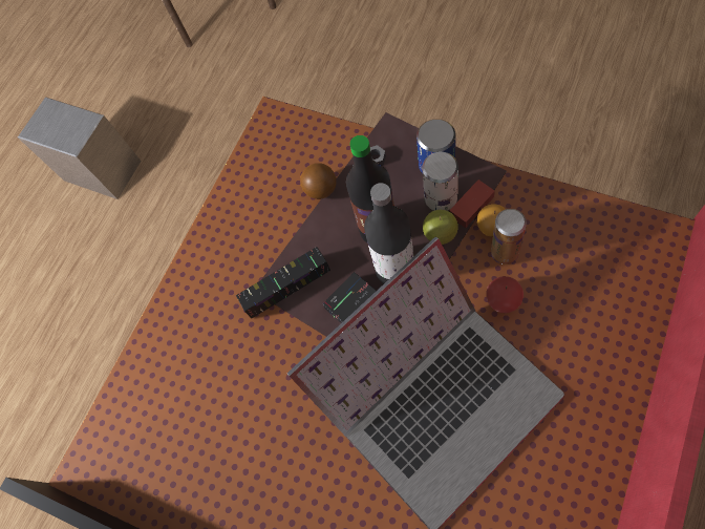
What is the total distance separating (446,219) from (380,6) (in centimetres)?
173.6

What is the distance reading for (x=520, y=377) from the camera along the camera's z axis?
3.663 feet

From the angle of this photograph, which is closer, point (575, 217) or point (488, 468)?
point (488, 468)

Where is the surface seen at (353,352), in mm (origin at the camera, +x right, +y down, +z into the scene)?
(1, 142, 1047)

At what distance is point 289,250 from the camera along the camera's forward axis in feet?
4.21

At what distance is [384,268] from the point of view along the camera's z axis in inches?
45.00

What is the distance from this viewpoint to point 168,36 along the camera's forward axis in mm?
2723

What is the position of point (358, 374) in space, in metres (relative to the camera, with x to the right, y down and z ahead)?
(0.010, 0.182, 1.073)

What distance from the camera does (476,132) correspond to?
2.35 meters

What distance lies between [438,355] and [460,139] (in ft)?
4.48

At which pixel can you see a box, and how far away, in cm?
(283, 282), 120.8 cm

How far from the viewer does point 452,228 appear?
1199 millimetres

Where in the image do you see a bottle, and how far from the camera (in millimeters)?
(387,234), 1035 millimeters

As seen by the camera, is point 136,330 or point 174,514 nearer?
point 174,514

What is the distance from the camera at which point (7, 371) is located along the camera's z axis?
87.69 inches

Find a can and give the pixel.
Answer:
(440,181)

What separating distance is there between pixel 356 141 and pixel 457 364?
0.43 metres

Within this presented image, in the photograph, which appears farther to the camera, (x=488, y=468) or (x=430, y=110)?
(x=430, y=110)

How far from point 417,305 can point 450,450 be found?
0.25 metres

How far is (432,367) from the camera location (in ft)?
3.75
